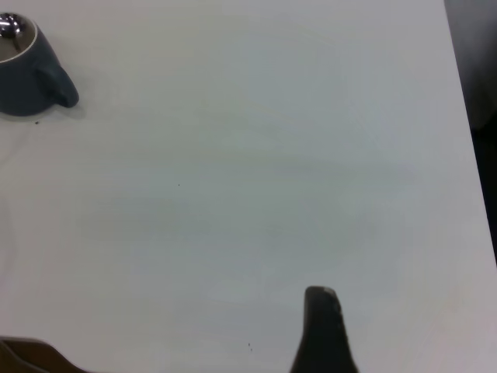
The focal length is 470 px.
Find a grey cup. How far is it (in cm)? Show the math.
Position in the image: (28, 74)
Edge pixels: (39, 28), (39, 113)
Span in pixels = 113 − 28 = 85 px
Real span ≈ 9.5 cm
Distance from the camera = focal length × real span ÷ span in pixels = 470 × 9.5 ÷ 85 = 52.5 cm
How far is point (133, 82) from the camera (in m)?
0.581
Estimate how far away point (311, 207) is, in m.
0.511
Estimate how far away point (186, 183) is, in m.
0.519
